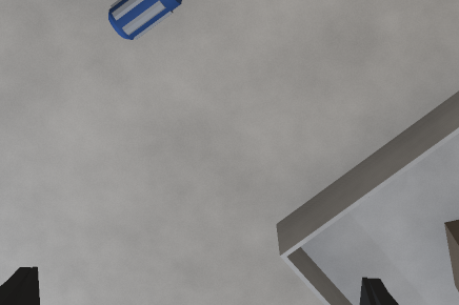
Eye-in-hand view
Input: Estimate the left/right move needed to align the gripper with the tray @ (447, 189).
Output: I need to move sideways to line up with the tray @ (447, 189), and the move is 15 centimetres to the right.
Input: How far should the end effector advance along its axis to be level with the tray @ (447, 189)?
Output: Moving straight along its axis, the tool tip reaches the level of the tray @ (447, 189) after 24 centimetres.
